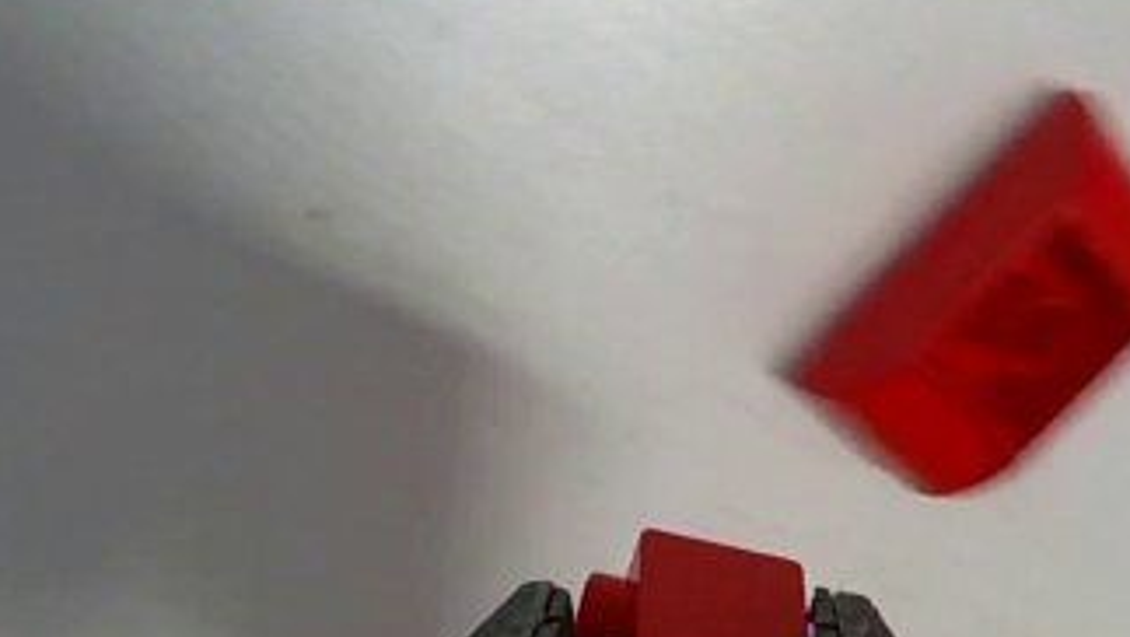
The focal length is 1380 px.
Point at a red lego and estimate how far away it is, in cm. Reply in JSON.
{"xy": [1040, 278], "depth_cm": 20.6}
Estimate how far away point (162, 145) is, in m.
0.17
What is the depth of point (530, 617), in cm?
13.0
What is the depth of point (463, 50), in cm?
17.9
